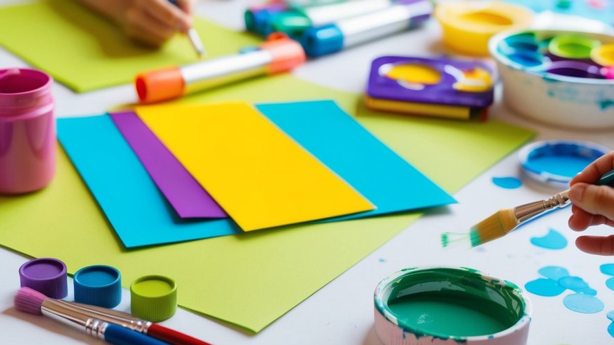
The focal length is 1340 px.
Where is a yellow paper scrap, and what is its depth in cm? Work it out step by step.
Position in the image: (252, 165)
Endpoints: (138, 110), (368, 210)
Size in the image = sqrt((368 - 138)**2 + (210 - 110)**2) = 251 px
Actual size ~ 18.2 cm
Depth = focal length * actual size / size in the image = 1340 * 18.2 / 251 = 97.2 cm
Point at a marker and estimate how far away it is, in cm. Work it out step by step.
Position in the image: (219, 71)
Endpoints: (135, 89), (303, 49)
Size in the image = sqrt((303 - 135)**2 + (89 - 49)**2) = 173 px
Actual size ~ 14.1 cm
Depth = focal length * actual size / size in the image = 1340 * 14.1 / 173 = 109.2 cm
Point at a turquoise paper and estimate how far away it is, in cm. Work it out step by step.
Position in the image: (356, 156)
Endpoints: (258, 104), (450, 203)
Size in the image = sqrt((450 - 258)**2 + (203 - 104)**2) = 216 px
Actual size ~ 16.0 cm
Depth = focal length * actual size / size in the image = 1340 * 16.0 / 216 = 99.3 cm
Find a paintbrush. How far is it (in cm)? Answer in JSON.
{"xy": [151, 330], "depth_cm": 78.1}
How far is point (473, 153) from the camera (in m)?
1.020
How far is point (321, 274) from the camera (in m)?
0.851
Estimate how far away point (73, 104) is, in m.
1.073
